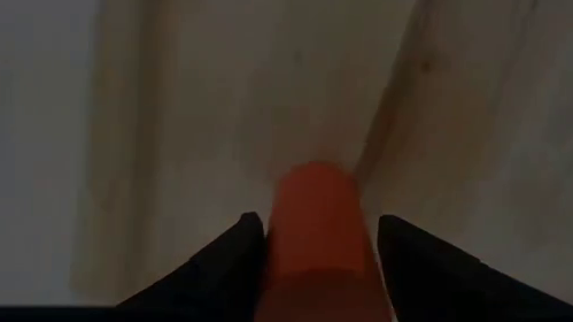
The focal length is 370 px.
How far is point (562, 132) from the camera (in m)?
0.123
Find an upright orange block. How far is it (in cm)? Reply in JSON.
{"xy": [318, 269], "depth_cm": 7.3}
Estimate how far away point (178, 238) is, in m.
0.143
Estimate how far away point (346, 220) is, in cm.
9.3
